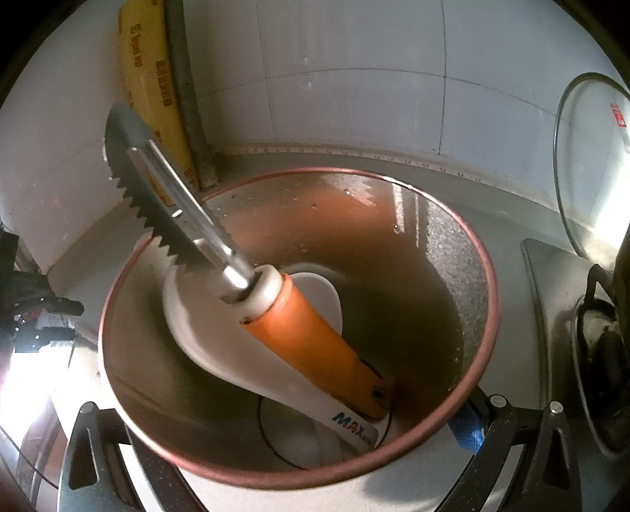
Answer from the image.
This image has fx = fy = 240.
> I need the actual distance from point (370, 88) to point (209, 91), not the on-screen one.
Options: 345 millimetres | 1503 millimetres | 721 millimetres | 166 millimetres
345 millimetres
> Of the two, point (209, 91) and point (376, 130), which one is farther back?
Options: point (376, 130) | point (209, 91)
point (209, 91)
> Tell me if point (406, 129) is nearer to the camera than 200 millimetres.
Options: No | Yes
No
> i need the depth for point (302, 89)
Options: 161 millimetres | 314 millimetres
314 millimetres
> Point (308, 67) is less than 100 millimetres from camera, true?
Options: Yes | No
No
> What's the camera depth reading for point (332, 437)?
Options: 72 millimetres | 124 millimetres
124 millimetres
